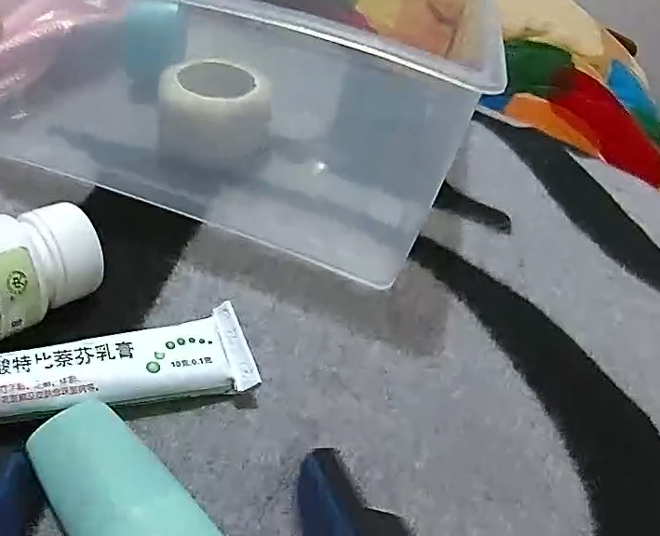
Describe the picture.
A clear plastic bin with a roll of white tape in it sits on a grey and black patterned rug, near a white bottle, a white tube with Chinese writing, a mint-green object and a colourful cloth, with dark gripper jaws at the bottom edge.
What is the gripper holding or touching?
The gripper doesn't appear to be clearly holding anything, though a mint-green object lies close to its left jaw.
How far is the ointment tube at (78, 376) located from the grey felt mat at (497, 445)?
Roughly 0.104 m.
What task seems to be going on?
Small medical or toiletry items seem to be being sorted into or out of a clear plastic bin.
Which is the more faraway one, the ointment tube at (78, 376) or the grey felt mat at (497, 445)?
The grey felt mat, it's more distant.
